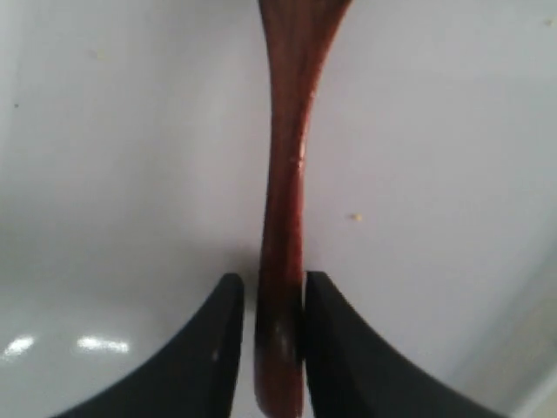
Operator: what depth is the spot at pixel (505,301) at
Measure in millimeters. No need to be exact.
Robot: Approx. 136 millimeters
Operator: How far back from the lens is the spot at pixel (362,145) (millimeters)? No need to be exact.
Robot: Approx. 118 millimeters
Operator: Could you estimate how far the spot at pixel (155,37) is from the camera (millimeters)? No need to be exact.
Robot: Approx. 107 millimeters
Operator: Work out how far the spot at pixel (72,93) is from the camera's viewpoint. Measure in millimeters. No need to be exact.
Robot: Approx. 113 millimeters
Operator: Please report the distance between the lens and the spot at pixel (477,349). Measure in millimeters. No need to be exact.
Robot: Approx. 143 millimeters
